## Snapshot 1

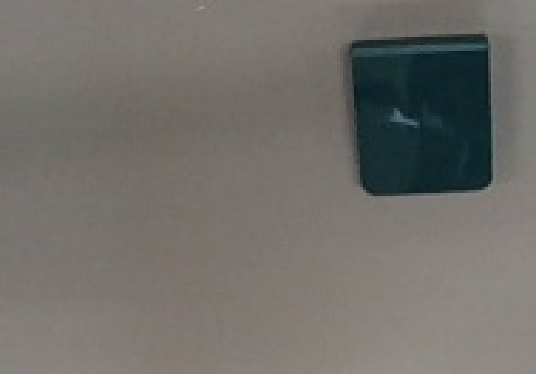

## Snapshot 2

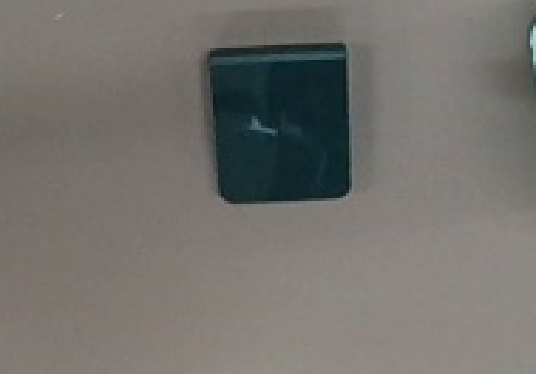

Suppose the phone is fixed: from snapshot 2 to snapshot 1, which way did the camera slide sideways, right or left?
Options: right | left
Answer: left
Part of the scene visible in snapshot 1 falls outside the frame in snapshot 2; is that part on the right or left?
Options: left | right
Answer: left
